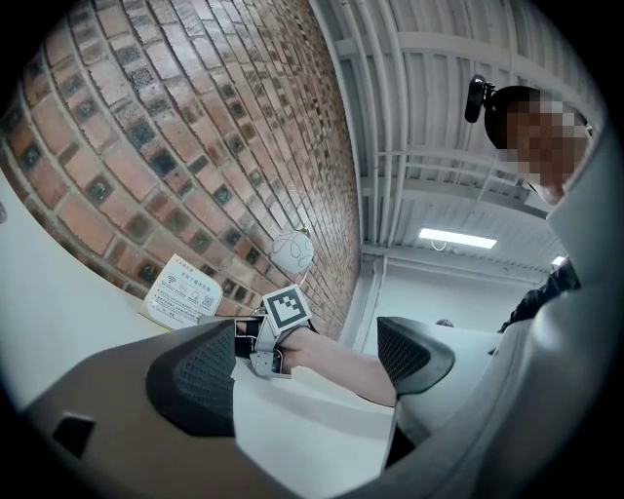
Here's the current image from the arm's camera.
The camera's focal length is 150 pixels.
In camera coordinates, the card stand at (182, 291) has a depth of 211mm.
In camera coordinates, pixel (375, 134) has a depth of 1156mm.
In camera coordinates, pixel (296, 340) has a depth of 214mm.
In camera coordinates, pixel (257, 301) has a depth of 505mm.
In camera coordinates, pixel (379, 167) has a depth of 1533mm.
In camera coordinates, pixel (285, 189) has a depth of 543mm.
